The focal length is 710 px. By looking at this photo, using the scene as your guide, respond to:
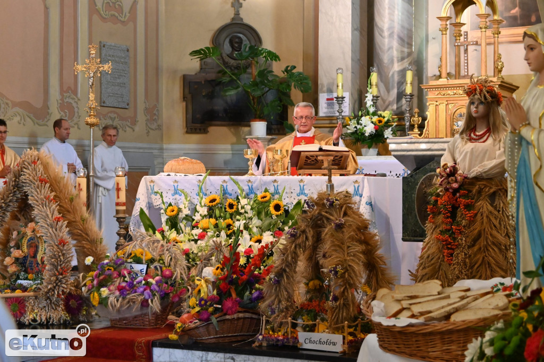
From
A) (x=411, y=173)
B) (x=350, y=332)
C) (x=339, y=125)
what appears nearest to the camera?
(x=350, y=332)

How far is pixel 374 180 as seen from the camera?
644 centimetres

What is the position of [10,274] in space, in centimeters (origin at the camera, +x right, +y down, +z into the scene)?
(-203, 73, 549)

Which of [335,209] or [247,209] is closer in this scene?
[335,209]

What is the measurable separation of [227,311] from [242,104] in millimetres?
7430

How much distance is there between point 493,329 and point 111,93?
9.73 meters

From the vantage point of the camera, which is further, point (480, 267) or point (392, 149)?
point (392, 149)

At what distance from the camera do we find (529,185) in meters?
3.52

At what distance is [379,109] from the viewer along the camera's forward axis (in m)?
9.82

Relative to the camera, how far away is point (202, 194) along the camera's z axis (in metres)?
6.82

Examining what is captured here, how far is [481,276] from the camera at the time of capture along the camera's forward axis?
16.2 ft

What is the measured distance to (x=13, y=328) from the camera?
2875 millimetres

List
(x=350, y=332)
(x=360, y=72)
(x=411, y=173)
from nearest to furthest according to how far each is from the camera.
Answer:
(x=350, y=332) < (x=411, y=173) < (x=360, y=72)

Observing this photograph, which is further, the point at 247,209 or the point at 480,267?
the point at 247,209

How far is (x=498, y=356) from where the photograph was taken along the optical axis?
204 centimetres

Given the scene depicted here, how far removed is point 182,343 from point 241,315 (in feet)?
1.42

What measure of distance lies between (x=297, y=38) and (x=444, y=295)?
9326mm

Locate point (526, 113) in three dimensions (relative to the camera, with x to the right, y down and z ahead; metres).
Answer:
(1.32, -0.35, 3.66)

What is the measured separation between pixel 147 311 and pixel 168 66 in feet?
24.7

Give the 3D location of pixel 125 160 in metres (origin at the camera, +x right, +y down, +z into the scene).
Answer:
(-2.27, -0.32, 10.91)

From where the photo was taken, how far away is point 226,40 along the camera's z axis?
38.7 feet

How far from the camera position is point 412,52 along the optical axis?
9.78 metres

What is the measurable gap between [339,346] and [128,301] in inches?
65.5
